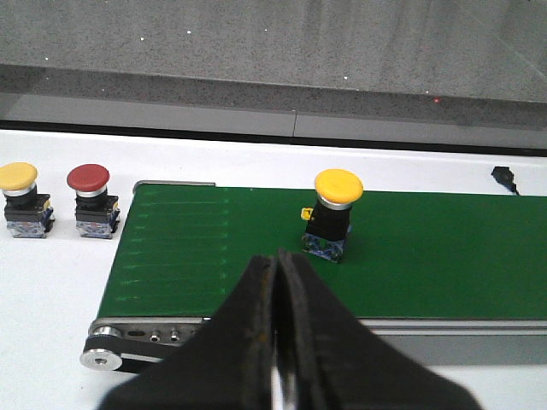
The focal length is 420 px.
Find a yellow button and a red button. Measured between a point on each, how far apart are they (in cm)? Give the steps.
Yellow button: at (18, 175), depth ≈ 39.9 cm
Red button: at (90, 177), depth ≈ 40.8 cm
Difference in the image plane ≈ 6.3 cm
Depth difference = 40.8 - 39.9 = 0.9 cm
Total distance = sqrt(difference in the image plane^2 + depth difference^2) = sqrt(6.3^2 + 0.9^2) = 6.4 cm
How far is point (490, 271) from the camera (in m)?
0.37
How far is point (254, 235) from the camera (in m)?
0.38
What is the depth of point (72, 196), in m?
0.49
